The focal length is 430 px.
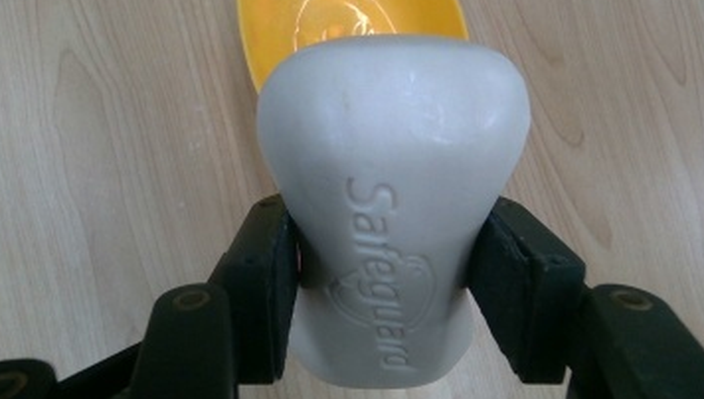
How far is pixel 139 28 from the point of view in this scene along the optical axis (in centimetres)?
19.6

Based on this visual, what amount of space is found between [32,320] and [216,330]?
0.174m

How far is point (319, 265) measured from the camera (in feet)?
0.283

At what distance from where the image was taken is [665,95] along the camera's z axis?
0.215m

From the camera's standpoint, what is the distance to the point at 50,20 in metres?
0.193

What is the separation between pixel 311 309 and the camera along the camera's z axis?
0.304 ft

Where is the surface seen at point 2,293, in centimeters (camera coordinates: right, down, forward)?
(-15.0, 4.0, 18.2)

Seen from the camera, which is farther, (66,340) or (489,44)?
(489,44)

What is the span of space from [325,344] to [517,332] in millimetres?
40

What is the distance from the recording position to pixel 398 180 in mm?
73

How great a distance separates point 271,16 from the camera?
183 mm

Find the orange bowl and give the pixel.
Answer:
[347, 8]

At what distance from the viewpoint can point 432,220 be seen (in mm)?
78

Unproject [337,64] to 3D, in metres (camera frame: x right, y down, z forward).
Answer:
(-0.002, -0.022, 0.072)

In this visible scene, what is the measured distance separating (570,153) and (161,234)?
0.639 ft

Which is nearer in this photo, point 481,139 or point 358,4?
point 481,139

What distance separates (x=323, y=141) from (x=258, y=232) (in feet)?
0.071

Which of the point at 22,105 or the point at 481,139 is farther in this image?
the point at 22,105
